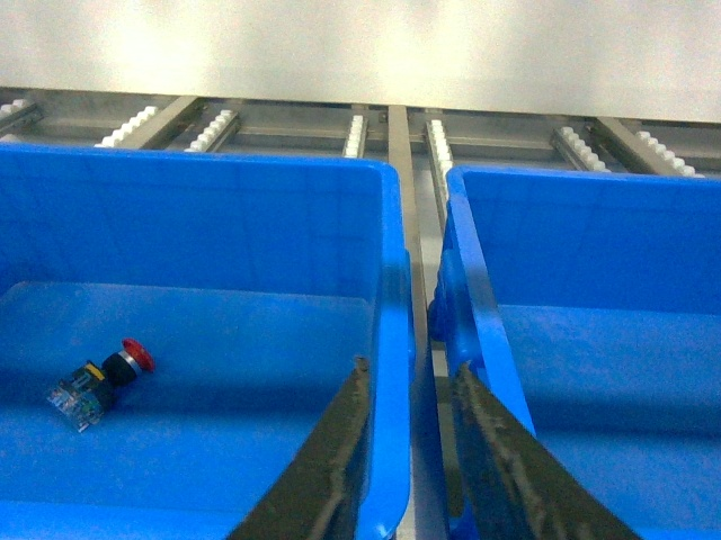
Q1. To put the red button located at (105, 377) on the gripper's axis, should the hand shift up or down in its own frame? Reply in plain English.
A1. Go down.

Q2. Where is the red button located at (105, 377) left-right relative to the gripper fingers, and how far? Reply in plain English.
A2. 0.230 metres to the left or so.

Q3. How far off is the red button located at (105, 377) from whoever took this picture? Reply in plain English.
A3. 0.373 metres.

